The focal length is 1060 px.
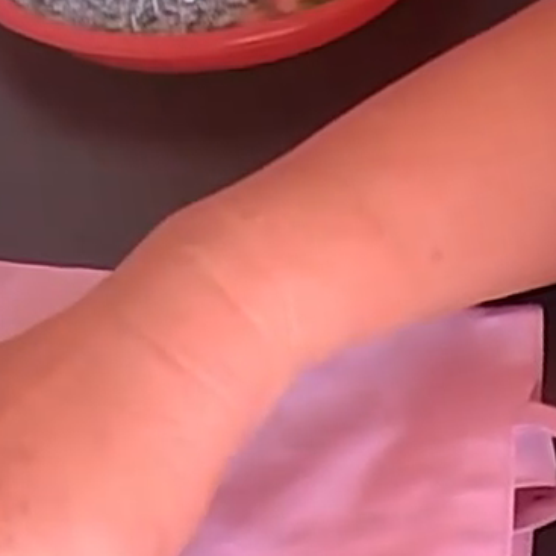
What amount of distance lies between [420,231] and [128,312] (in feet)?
0.256

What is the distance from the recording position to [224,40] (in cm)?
42.2

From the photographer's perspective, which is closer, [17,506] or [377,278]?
[17,506]

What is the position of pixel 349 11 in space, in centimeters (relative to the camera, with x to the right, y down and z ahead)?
(3.0, -11.1, 43.9)

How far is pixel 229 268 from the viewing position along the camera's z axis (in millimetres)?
250

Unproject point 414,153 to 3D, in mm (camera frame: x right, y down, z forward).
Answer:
(37, -33, 283)

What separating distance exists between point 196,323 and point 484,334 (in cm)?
11.9

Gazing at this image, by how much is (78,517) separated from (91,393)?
27 millimetres

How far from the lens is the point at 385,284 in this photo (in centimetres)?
26.8

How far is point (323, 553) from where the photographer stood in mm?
265

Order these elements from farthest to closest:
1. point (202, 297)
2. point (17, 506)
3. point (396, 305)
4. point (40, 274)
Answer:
point (40, 274), point (396, 305), point (202, 297), point (17, 506)

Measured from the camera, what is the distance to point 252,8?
1.546 feet

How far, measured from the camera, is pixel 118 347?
0.237 m

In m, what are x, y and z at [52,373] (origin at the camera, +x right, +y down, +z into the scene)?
(-0.049, 0.021, 0.233)

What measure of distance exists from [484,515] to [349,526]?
0.113ft

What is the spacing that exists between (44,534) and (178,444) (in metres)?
0.035

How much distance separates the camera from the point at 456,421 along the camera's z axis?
29.9 centimetres

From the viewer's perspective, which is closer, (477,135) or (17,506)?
(17,506)

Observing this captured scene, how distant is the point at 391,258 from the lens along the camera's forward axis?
0.878 ft

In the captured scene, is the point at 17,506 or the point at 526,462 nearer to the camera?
the point at 17,506

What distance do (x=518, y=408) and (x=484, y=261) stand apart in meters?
0.043

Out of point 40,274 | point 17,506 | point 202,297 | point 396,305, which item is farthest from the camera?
point 40,274

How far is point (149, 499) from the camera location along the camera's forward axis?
0.745ft
